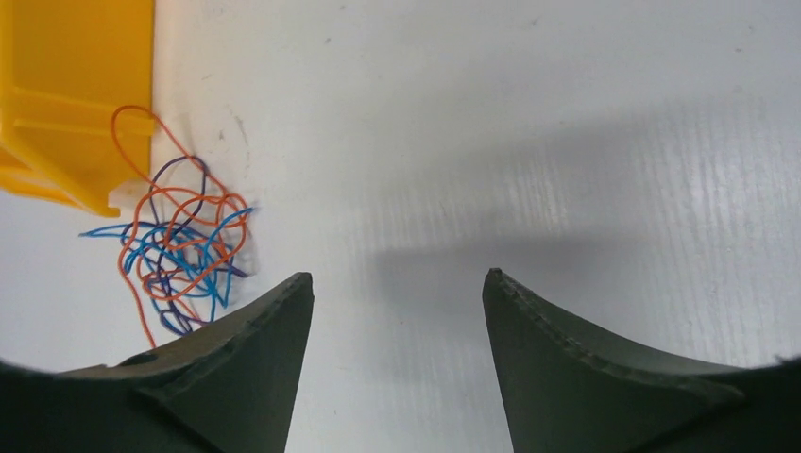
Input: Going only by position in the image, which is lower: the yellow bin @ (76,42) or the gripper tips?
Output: The gripper tips are lower in the image.
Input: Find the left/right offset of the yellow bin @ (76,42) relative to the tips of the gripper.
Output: My estimate is 17.1 centimetres to the left.
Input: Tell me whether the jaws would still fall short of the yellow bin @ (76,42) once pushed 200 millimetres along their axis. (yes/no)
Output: no
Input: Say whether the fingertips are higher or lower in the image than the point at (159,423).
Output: The fingertips are higher in the image.
